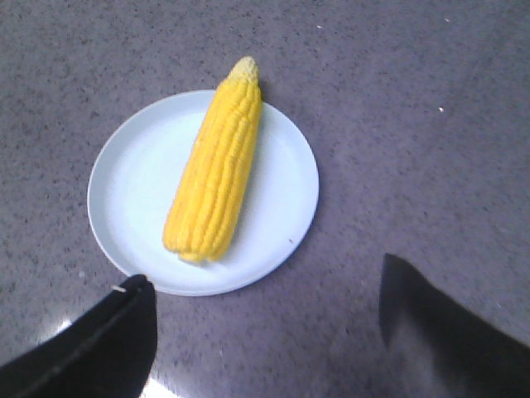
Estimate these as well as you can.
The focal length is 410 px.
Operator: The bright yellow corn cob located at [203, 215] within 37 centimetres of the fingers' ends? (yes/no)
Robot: Yes
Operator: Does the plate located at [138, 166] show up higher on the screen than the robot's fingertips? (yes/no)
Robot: Yes
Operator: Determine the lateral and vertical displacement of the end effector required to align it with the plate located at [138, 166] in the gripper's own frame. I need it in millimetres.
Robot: 112 millimetres left and 35 millimetres down
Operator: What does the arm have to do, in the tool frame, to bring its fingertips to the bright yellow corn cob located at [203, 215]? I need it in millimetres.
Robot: 46 millimetres left, 48 millimetres down and 166 millimetres forward
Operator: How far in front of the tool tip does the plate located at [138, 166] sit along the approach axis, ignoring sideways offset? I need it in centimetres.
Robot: Roughly 24.1 centimetres
